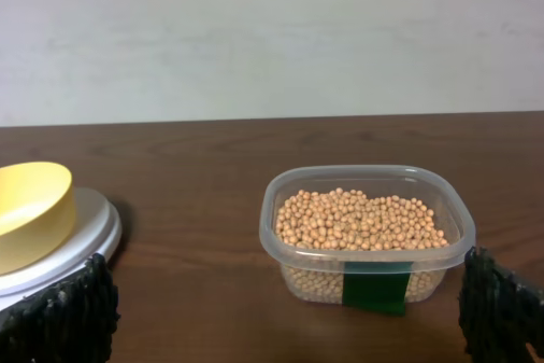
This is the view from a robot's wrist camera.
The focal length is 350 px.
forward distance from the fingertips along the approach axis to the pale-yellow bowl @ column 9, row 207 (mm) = 215
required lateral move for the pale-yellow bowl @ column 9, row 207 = left
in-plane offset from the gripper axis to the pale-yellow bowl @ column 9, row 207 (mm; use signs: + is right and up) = [-266, -103]
